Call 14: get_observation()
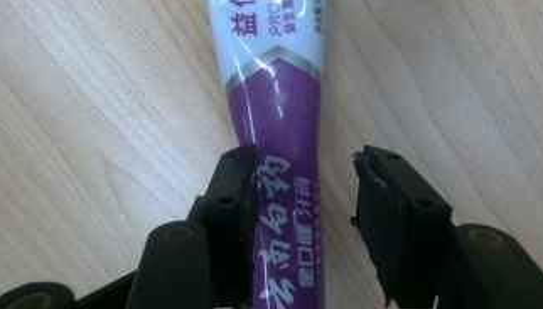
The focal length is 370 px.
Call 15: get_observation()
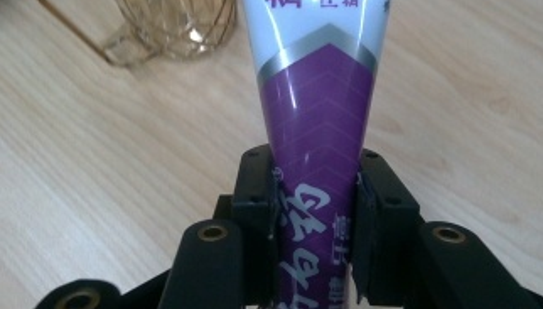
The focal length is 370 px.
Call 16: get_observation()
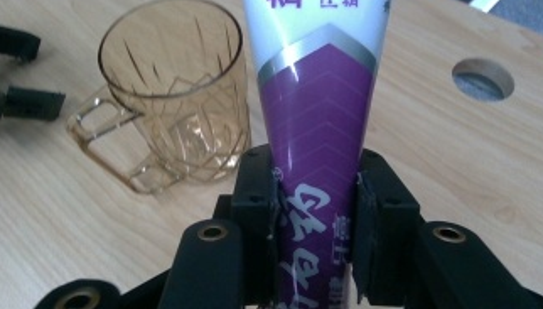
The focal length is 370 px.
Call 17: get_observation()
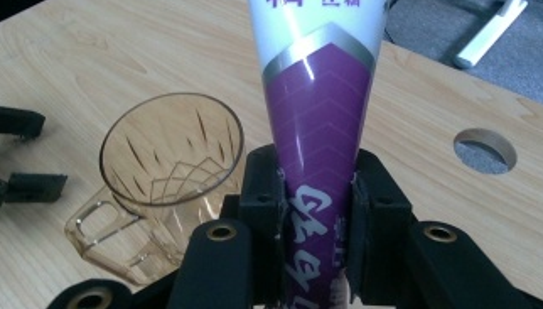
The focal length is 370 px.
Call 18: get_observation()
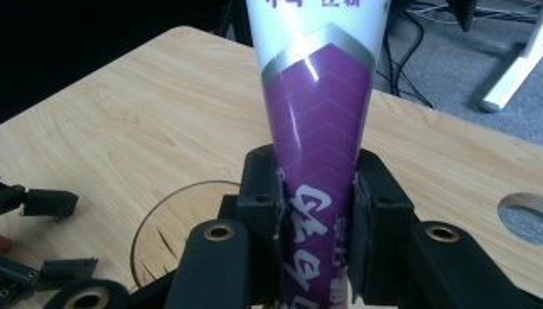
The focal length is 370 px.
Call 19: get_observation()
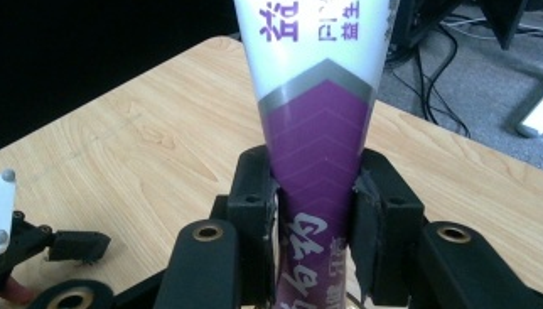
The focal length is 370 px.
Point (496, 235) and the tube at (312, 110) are 27.3 centimetres apart.
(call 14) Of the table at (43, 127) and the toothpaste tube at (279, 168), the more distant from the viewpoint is the table.
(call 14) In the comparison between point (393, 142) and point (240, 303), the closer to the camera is point (240, 303).
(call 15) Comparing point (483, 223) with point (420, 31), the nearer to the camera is point (483, 223).
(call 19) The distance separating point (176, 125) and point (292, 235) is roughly 35.9 centimetres.
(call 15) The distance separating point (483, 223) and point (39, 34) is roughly 30.9 centimetres.
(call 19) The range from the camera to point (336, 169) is 8.2 centimetres.
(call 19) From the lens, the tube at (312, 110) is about 7.8 centimetres away.
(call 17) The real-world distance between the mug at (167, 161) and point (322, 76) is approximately 19.7 centimetres.
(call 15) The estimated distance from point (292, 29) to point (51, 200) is 19.7 centimetres.
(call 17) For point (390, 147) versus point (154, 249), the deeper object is point (390, 147).
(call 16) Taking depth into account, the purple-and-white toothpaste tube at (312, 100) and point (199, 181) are 18.9 centimetres apart.
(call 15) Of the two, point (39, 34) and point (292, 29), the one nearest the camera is point (292, 29).
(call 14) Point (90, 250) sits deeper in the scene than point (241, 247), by 6.8 centimetres.
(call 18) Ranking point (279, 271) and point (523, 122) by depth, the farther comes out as point (523, 122).
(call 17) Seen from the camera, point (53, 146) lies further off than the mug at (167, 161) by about 8.3 centimetres.
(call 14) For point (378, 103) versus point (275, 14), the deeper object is point (378, 103).
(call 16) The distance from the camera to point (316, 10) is 7.7 centimetres.
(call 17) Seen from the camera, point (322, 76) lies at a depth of 8.0 centimetres.
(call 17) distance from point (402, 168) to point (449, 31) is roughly 130.6 centimetres
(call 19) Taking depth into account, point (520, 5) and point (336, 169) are 145.5 centimetres apart.
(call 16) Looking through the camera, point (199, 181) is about 25.7 centimetres away.
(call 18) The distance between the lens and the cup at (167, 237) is 22.3 centimetres.
